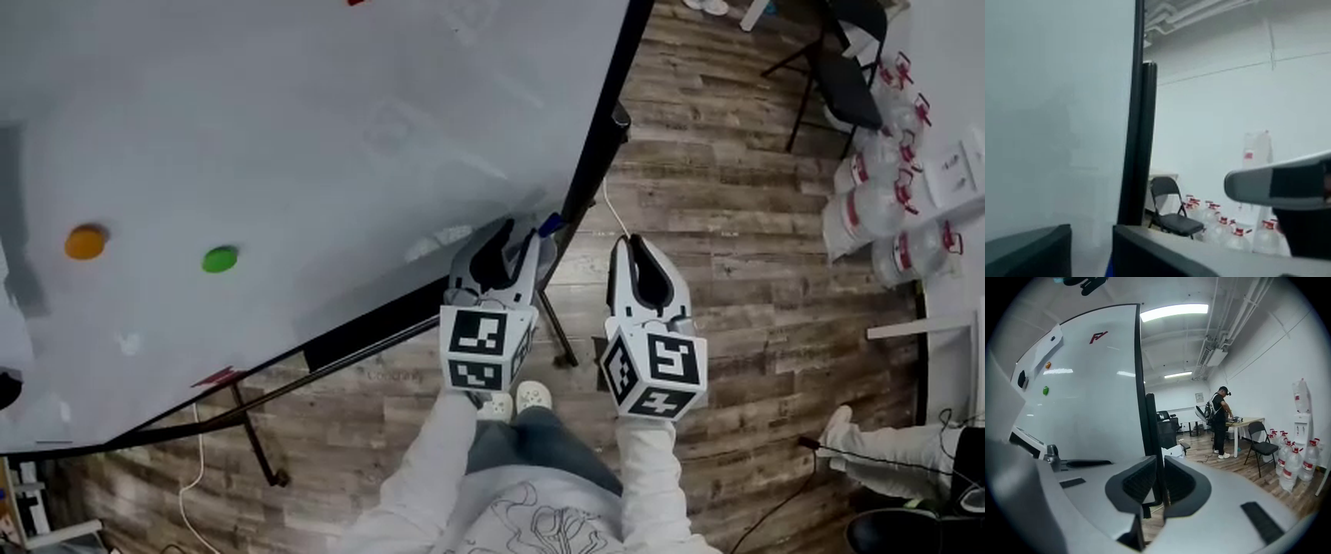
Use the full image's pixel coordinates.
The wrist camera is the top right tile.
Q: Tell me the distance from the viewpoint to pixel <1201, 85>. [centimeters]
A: 277.6 centimeters
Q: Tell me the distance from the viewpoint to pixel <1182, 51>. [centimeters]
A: 307.5 centimeters
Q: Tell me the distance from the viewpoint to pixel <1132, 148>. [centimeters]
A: 19.2 centimeters
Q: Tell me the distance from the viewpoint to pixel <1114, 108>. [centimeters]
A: 15.8 centimeters
